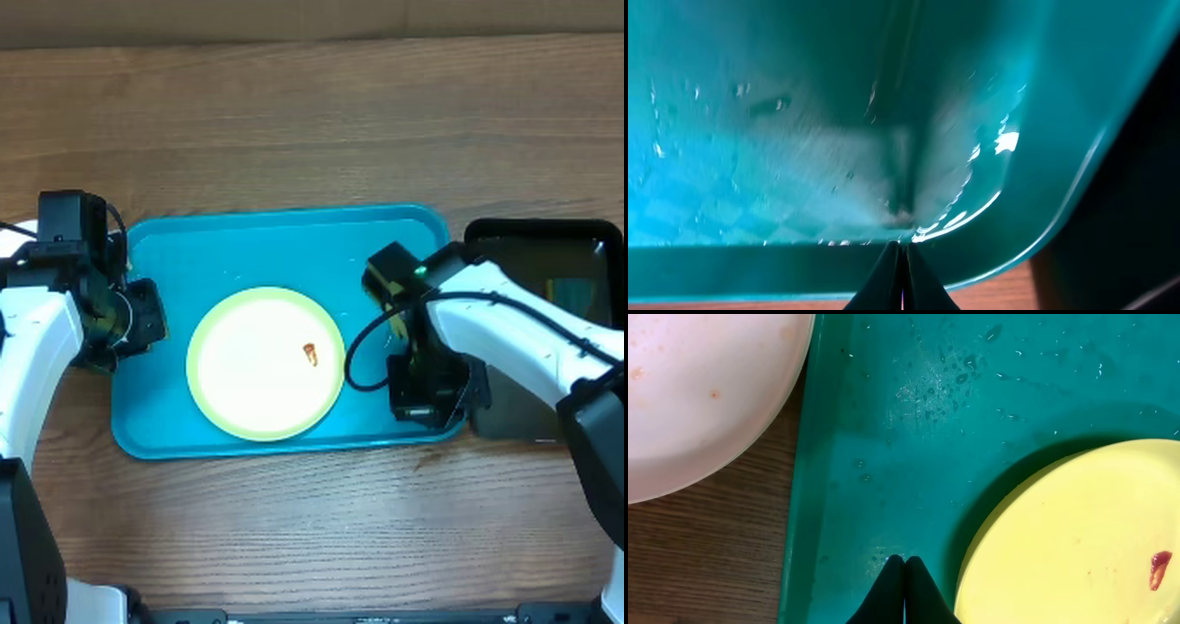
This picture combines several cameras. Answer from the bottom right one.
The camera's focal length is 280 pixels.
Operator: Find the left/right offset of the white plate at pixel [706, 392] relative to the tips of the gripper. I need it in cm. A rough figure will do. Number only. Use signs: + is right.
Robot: -9
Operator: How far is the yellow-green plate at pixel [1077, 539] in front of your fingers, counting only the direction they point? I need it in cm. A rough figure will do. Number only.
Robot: 6
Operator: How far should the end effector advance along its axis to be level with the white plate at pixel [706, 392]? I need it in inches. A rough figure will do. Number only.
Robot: 2
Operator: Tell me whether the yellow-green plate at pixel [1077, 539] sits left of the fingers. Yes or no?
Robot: no
